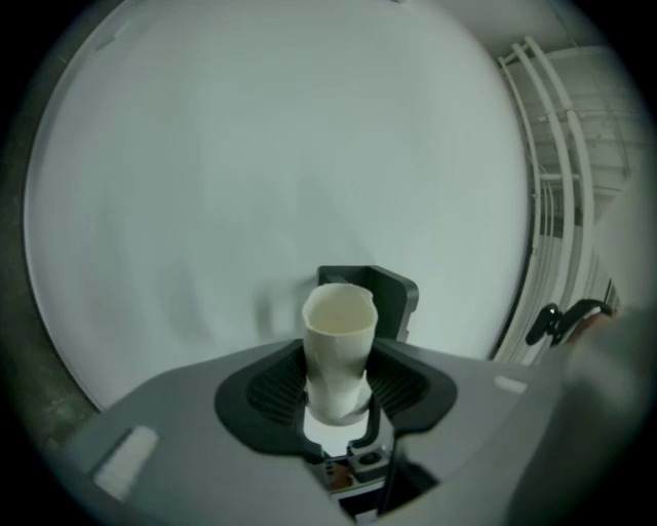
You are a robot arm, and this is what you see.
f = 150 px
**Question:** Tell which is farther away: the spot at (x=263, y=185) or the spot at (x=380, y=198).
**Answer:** The spot at (x=380, y=198) is farther.

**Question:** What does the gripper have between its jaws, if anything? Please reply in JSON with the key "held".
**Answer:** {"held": "an off-white, cup-like object"}

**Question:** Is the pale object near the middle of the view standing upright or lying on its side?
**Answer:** Roughly upright

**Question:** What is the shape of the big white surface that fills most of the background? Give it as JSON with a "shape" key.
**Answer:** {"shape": "appears rounded, with curved edges in this wide-angle view"}

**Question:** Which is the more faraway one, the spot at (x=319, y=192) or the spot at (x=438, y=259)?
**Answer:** The spot at (x=438, y=259), it's more distant.

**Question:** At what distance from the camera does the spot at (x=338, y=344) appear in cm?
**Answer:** Its depth is about 7.9 centimeters.

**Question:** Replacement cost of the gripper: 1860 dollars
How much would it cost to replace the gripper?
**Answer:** Replacing the gripper would cost 1860 dollars.

